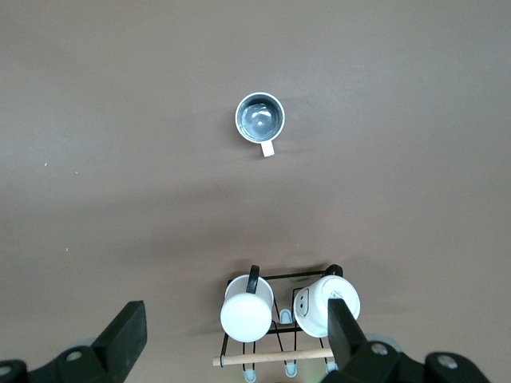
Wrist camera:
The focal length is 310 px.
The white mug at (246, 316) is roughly 7.9 cm across.
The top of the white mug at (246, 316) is 14.6 cm above the work surface.
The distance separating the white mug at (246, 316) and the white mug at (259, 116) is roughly 34.9 cm.
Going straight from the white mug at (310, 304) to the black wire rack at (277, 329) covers 12.9 cm.
